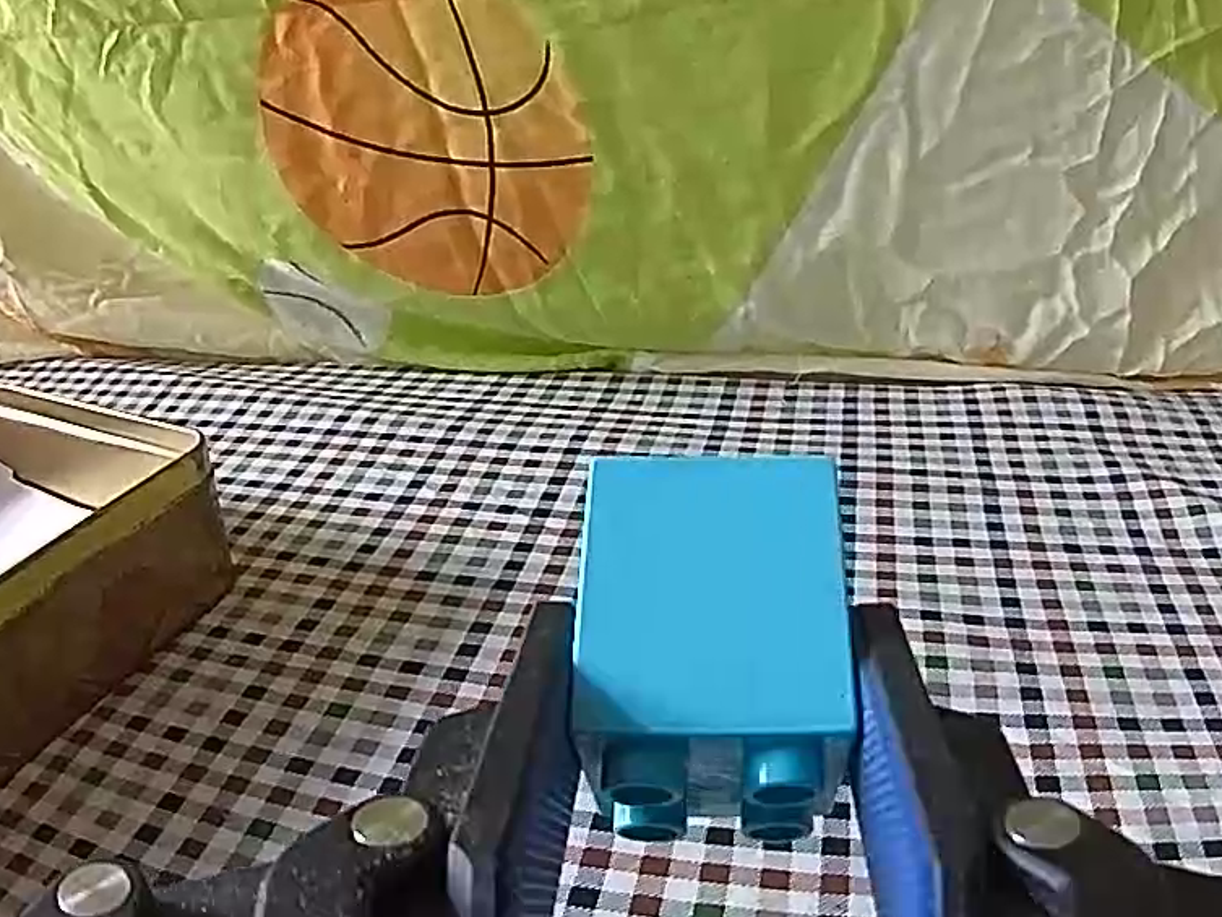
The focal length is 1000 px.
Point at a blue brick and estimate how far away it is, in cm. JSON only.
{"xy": [713, 598], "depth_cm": 11.3}
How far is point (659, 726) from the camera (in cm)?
10.2
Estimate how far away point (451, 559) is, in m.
0.33
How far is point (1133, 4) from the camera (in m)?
0.40
